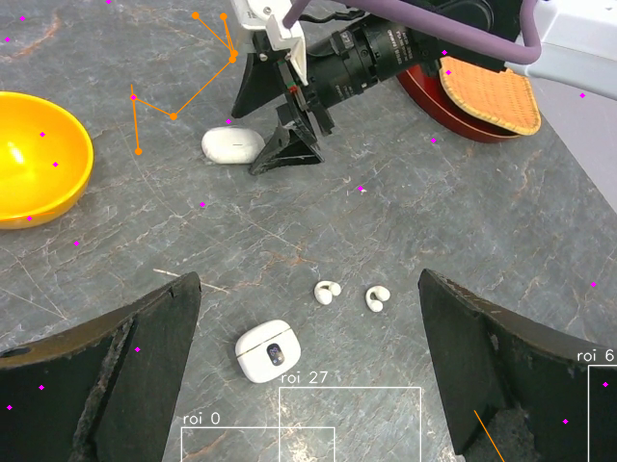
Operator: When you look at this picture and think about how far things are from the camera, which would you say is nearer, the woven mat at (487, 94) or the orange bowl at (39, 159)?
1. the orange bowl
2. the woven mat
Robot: 1
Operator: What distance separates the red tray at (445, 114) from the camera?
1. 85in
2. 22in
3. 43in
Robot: 2
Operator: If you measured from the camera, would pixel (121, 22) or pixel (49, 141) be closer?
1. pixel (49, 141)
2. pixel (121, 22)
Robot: 1
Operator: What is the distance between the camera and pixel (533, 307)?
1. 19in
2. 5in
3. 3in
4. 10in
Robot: 1
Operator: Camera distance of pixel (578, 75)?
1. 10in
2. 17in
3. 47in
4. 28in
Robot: 1
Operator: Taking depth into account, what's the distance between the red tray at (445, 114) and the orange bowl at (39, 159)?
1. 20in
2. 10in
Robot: 1
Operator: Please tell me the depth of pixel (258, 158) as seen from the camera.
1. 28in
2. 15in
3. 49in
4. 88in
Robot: 2
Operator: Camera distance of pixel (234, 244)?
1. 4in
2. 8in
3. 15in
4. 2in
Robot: 3
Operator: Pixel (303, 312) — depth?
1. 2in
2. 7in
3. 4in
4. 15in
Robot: 4
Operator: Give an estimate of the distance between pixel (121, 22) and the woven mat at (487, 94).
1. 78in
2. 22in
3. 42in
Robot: 2
